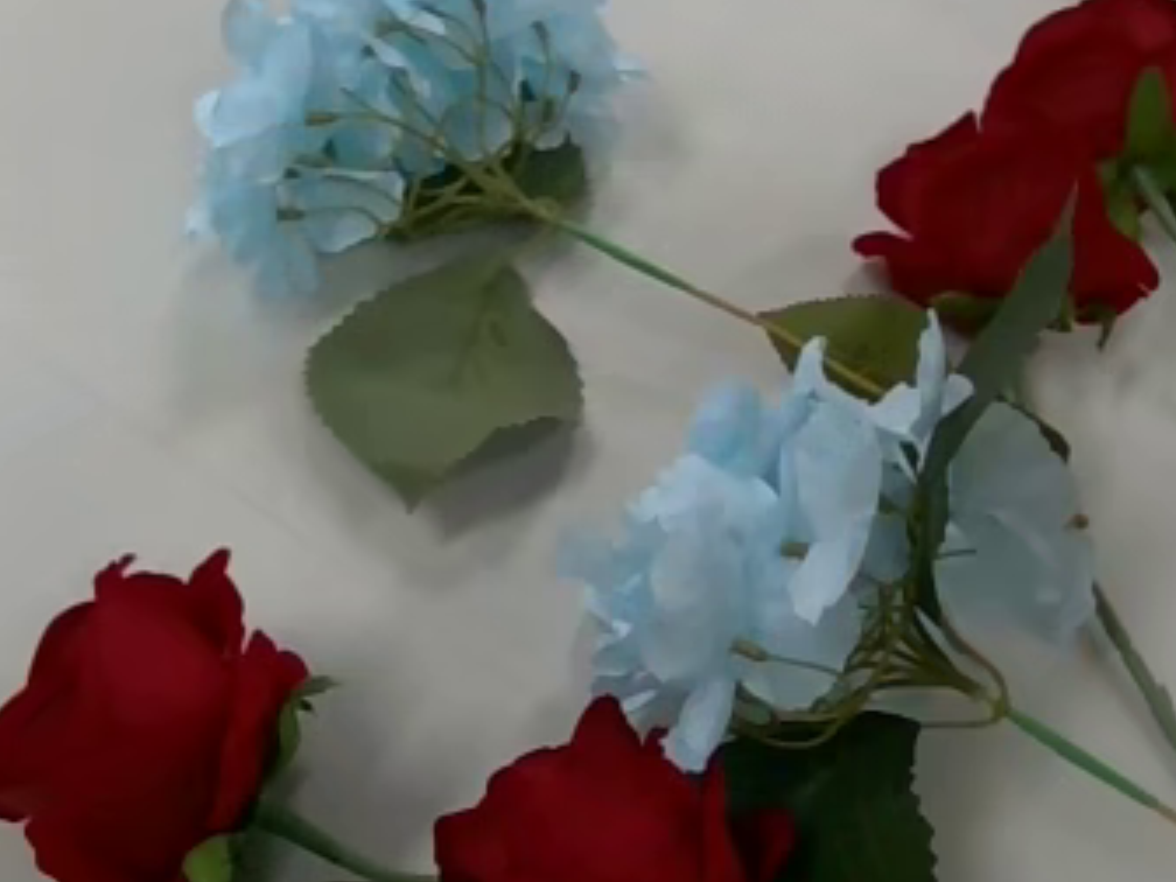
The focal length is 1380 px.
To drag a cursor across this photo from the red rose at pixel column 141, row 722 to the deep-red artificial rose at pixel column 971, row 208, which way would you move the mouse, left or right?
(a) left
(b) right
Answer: (b) right
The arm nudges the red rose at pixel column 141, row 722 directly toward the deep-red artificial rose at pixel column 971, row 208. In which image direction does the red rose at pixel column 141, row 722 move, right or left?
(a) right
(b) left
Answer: (a) right
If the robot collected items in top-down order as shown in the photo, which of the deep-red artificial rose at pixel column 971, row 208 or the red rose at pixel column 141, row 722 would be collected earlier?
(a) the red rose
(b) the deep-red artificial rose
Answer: (b) the deep-red artificial rose
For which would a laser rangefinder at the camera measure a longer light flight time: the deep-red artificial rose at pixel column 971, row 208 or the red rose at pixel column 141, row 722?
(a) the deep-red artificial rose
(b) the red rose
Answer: (a) the deep-red artificial rose
